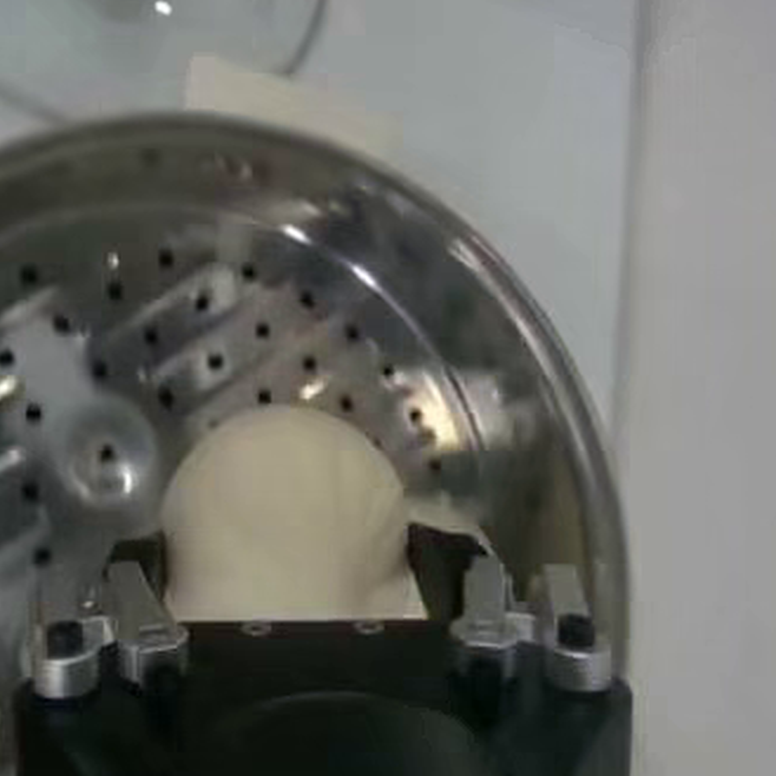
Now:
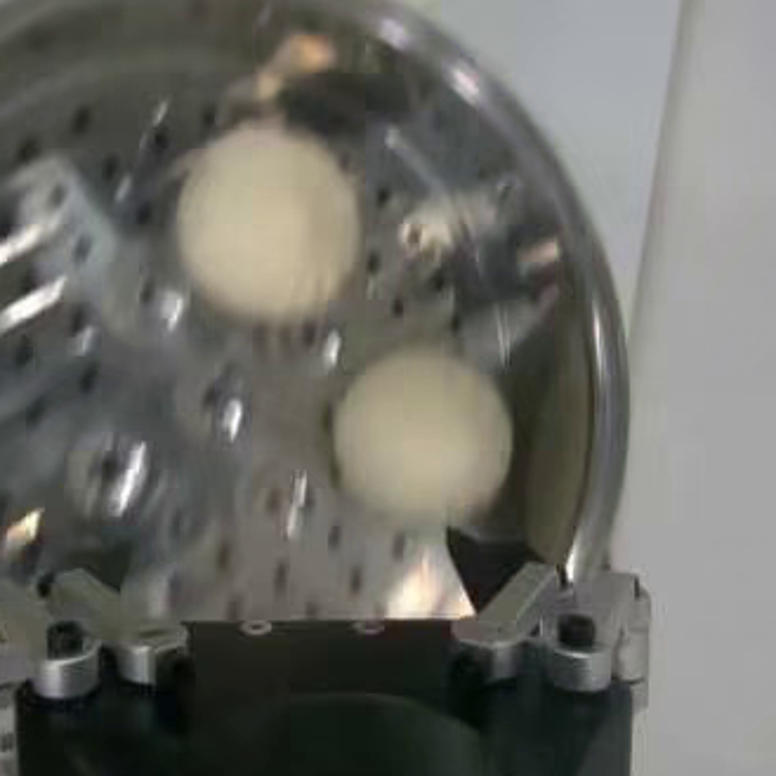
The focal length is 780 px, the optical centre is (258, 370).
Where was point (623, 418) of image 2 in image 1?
[623, 578]
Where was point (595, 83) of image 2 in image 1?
[554, 188]
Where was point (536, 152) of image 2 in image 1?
[509, 297]
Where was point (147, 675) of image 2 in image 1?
on the gripper
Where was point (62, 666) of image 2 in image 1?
on the gripper
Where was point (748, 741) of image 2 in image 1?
out of view
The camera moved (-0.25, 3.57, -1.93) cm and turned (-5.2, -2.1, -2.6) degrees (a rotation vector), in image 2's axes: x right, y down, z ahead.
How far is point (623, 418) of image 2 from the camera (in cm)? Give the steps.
Match in image 1: (623, 578)
Lens distortion: small
Without the rotation = (623, 578) rotated by (5.2, 2.1, 2.6) degrees = (642, 524)
Disparity in y = 524 − 418 = 106 px
Pixels from centre = 524 − 370 = 154 px
Depth = (focal length × move down − pixels from centre × move ahead) / disparity = (780 × 3.57 − 154 × (-1.93)) / 106 = (2784.6 − (-297.22)) / 106 = 3081.82 / 106 = 29.1 cm
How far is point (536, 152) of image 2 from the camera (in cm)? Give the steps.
Match in image 1: (509, 297)
Lens distortion: small
Without the rotation = (509, 297) rotated by (5.2, 2.1, 2.6) degrees = (549, 236)
Disparity in y = 236 − 152 = 84 px
Pixels from centre = 236 − 370 = -134 px
Depth = (focal length × move down − pixels from centre × move ahead) / disparity = (780 × 3.57 − (-134) × (-1.93)) / 84 = (2784.6 − 258.62) / 84 = 2525.98 / 84 = 30.1 cm
